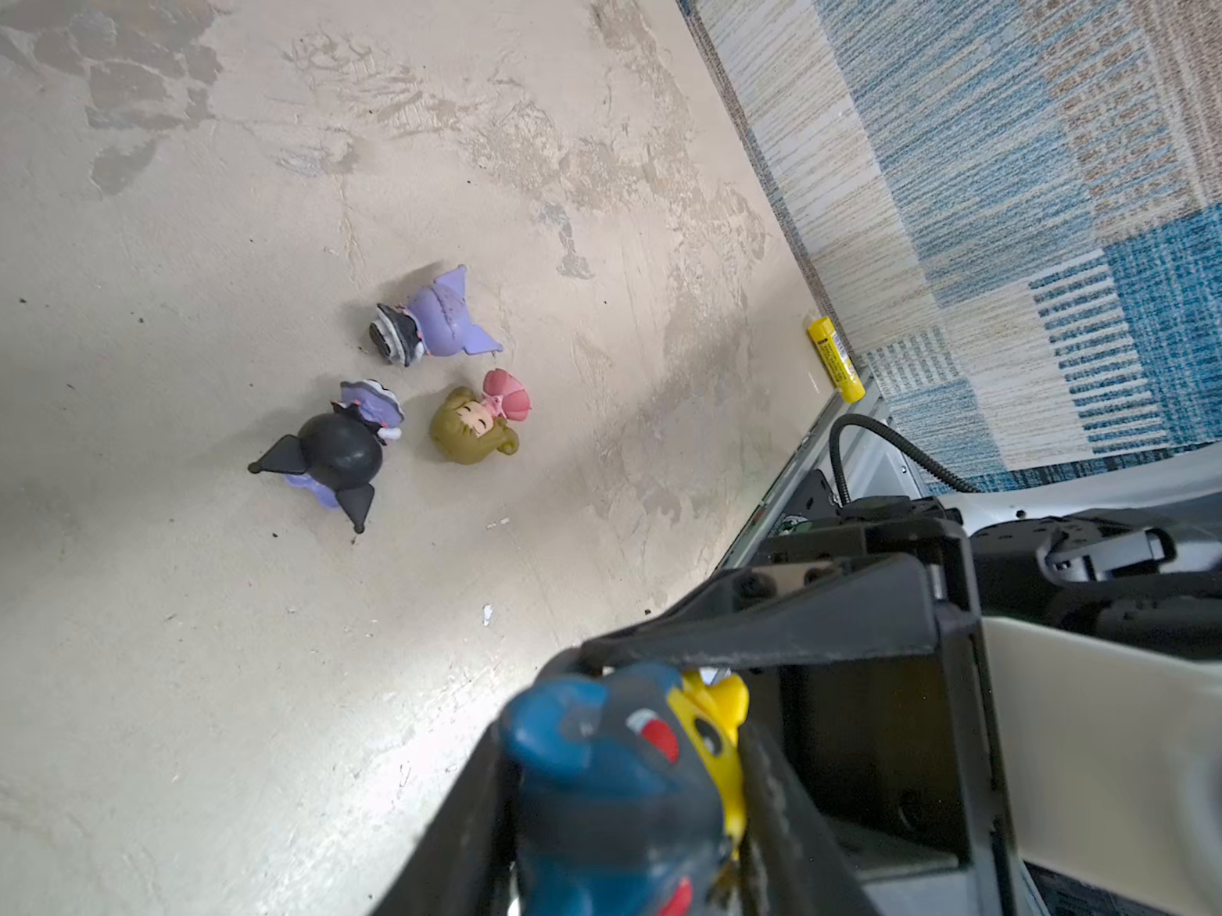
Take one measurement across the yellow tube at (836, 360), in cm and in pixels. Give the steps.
Physical size ≈ 10.0 cm
Endpoints: (817, 320), (856, 401)
Size in pixels = √((856 − 817)² + (401 − 320)²) = 90 px
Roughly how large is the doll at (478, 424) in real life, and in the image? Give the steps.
Physical size ≈ 5.6 cm
Endpoints: (438, 445), (528, 398)
Size in pixels = √((528 − 438)² + (445 − 398)²) = 102 px
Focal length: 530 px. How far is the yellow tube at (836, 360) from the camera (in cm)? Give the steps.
Depth = focal length × physical size / size in pixels = 530 × 10.0 / 90 = 58.9 cm
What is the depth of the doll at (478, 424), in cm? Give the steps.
Depth = focal length × physical size / size in pixels = 530 × 5.6 / 102 = 29.1 cm
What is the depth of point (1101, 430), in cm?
56.4
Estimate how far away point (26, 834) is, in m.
0.186
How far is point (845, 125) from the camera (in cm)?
56.9
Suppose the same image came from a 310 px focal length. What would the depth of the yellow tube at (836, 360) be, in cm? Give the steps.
Depth = focal length × physical size / size in pixels = 310 × 10.0 / 90 = 34.4 cm
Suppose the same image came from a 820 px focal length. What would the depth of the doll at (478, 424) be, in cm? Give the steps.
Depth = focal length × physical size / size in pixels = 820 × 5.6 / 102 = 45.0 cm
